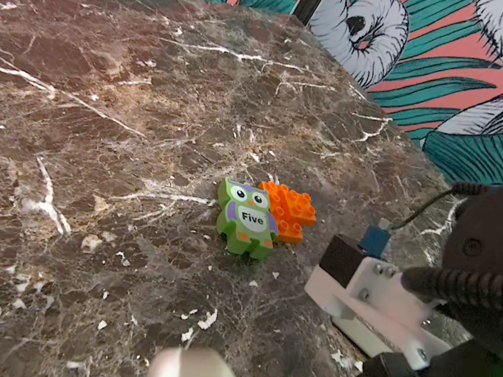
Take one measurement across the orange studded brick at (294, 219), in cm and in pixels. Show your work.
True span: about 5.9 cm
Opposite edges: (282, 184), (301, 240)
Span in pixels = sqrt((301 - 282)^2 + (240 - 184)^2) = 59 px
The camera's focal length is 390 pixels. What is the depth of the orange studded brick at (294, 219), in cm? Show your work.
Depth = focal length * true span / span in pixels = 390 * 5.9 / 59 = 39.0 cm
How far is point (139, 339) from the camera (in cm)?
26.2
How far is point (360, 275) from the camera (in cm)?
24.6
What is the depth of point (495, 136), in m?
0.653
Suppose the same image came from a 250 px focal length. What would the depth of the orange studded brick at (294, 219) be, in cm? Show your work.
Depth = focal length * true span / span in pixels = 250 * 5.9 / 59 = 25.0 cm
